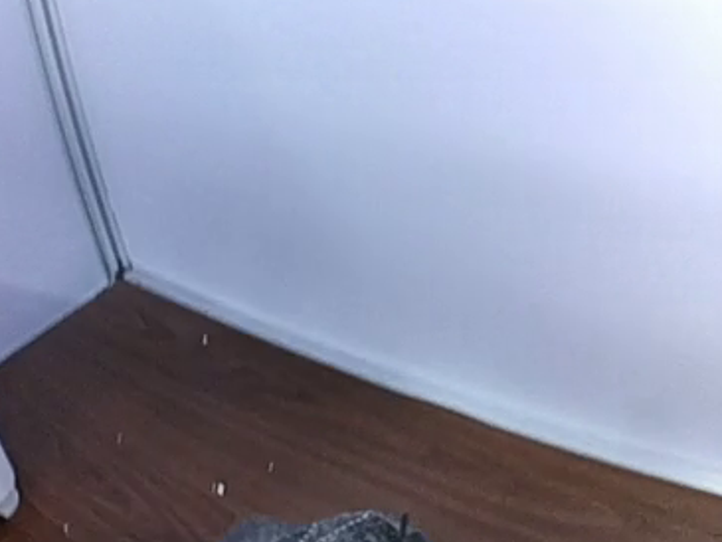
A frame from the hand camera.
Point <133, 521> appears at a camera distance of 0.520 m.
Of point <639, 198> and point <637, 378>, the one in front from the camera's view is point <639, 198>.
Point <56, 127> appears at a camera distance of 0.788 m.
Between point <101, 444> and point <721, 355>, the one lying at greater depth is point <101, 444>.
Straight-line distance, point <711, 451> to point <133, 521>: 0.480 m.
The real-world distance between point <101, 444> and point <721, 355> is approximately 0.542 m.
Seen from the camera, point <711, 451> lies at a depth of 0.489 m.
